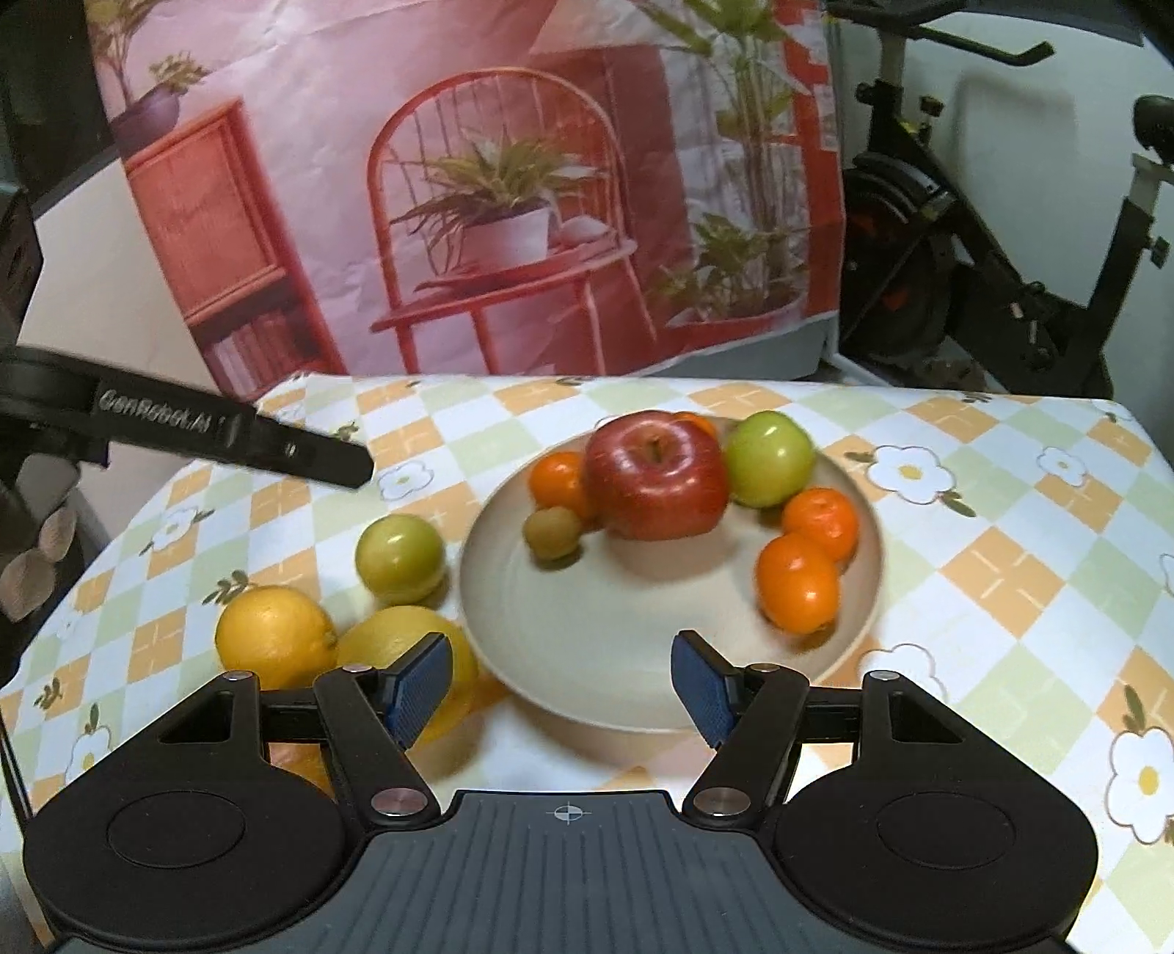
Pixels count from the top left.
Prompt: Lit by the same flash from equal distance, which of the big red apple seen at 657,478 or the small brown-green fruit seen at 555,533 would block less of the light?
Response: The small brown-green fruit.

Prompt: Suppose a robot drags the green apple seen at 771,459 a little to the right. Relative to the image, is that toward the centre or away from the centre?
Response: Away from the centre.

Prompt: To fill a windowsill from end to end, which would you need a greater number of, the small brown-green fruit seen at 555,533 or the big red apple seen at 657,478?
Response: The small brown-green fruit.

Prompt: Would a block dropped immediately to the image-right of the small brown-green fruit seen at 555,533 crowd the space between the small brown-green fruit seen at 555,533 and the green apple seen at 771,459?
Response: Yes.

